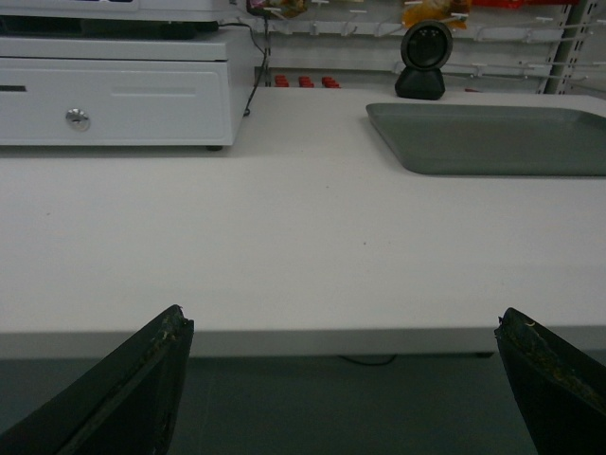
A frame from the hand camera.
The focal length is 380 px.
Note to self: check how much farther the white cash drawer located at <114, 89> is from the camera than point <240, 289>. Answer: The white cash drawer located at <114, 89> is farther by 145 mm.
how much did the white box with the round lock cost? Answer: can't tell from a photo
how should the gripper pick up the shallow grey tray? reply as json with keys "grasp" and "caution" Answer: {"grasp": "pinch the rim with one finger on each side of the edge", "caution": "lift slowly and keep it level so it doesn't tip"}
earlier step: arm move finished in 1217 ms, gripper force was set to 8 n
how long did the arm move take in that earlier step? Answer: the arm move took 1217 ms.
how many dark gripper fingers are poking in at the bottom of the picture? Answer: two
